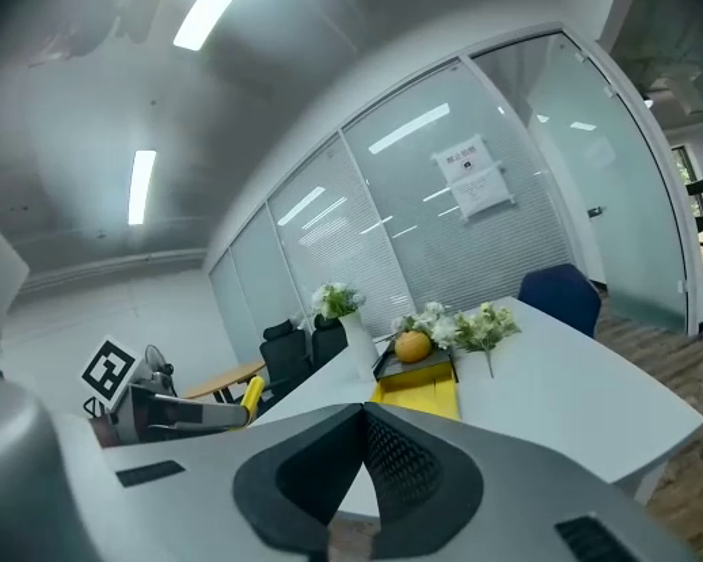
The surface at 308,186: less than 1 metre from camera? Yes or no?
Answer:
no
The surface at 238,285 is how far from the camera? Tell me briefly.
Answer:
Roughly 2.86 metres.
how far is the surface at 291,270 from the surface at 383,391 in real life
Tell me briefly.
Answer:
Around 1.84 metres.
